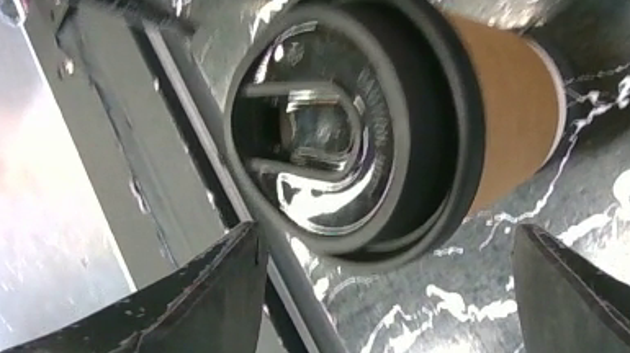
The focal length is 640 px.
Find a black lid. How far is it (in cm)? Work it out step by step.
Pixel: (347, 118)
Edges: (289, 231), (437, 14)
Size in the image = √((437 − 289)² + (231 − 14)²) = 263 px
Real size ≈ 7.8 cm
Distance from the camera = focal length × real size / size in the image = 640 × 7.8 / 263 = 19.0 cm
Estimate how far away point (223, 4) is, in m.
0.367
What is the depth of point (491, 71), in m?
0.189
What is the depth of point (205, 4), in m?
0.377
